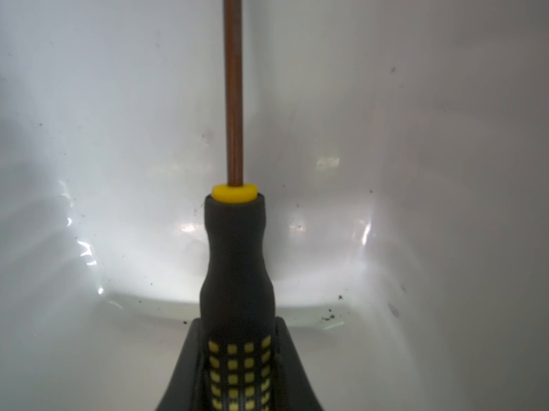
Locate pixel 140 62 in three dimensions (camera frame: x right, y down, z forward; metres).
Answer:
(-0.044, -0.044, 0.070)

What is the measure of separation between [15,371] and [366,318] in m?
0.15

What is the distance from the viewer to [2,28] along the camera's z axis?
0.201 feet

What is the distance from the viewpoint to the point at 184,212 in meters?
0.10

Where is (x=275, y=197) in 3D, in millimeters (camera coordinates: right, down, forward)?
(0, -3, 96)

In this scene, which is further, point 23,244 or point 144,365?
point 144,365

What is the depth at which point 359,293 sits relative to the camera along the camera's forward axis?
0.386 feet

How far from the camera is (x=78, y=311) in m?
0.10

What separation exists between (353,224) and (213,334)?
68 millimetres

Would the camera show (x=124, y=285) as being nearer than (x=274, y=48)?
No

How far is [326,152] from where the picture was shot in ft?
0.28

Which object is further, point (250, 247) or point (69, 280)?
point (69, 280)

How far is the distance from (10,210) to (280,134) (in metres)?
0.10

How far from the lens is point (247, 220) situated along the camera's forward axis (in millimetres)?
73

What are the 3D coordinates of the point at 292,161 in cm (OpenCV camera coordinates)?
(0.6, -1.6, 8.8)

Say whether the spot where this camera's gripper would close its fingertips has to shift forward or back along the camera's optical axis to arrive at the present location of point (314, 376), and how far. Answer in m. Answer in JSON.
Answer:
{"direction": "forward", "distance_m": 0.024}

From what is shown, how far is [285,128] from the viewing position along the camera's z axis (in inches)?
3.25

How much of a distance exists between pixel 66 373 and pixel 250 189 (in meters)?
0.11

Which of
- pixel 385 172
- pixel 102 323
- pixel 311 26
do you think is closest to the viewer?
pixel 311 26

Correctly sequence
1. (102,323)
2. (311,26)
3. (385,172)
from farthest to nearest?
(102,323)
(385,172)
(311,26)

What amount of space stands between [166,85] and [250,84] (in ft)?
0.09

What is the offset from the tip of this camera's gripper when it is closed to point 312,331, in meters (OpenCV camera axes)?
(0.032, 0.016, 0.035)

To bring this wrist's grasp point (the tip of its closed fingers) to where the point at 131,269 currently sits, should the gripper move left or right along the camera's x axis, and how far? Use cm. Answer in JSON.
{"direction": "left", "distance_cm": 5.9}

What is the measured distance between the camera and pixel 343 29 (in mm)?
69

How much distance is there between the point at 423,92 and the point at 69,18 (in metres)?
0.11

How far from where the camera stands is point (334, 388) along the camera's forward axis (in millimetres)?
114

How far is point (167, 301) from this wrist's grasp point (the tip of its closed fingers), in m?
0.05
